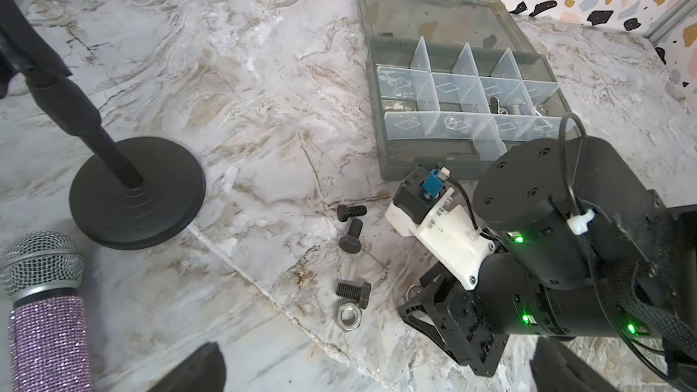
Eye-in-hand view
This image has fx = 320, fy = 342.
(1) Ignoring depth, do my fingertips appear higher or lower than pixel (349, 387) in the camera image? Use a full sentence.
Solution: The fingertips are higher in the camera image.
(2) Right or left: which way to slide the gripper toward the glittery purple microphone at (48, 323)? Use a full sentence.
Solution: In this image, the glittery purple microphone at (48, 323) sits on the gripper's left.
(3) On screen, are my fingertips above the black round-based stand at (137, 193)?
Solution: No.
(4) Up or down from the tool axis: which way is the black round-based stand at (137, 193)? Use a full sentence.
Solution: In the end effector's frame, pointing straight at the black round-based stand at (137, 193) requires the gripper to move down.
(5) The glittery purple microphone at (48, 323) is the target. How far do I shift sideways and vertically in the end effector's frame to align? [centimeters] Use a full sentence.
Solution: The in-plane displacement from the gripper axis to the glittery purple microphone at (48, 323) amounts to 24.8 centimeters to the left and 10.8 centimeters down.
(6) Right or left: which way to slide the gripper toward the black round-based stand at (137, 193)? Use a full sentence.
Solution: In this image, the black round-based stand at (137, 193) sits on the gripper's left.
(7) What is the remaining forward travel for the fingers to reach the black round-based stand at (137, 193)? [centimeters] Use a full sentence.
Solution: The forward offset of the black round-based stand at (137, 193) from the gripper's fingertips along the approach axis is 20.5 centimeters.
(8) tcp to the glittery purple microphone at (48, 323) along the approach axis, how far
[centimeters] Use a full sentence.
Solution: For the fingertips to be even with the glittery purple microphone at (48, 323), the arm must advance 10.1 centimeters.
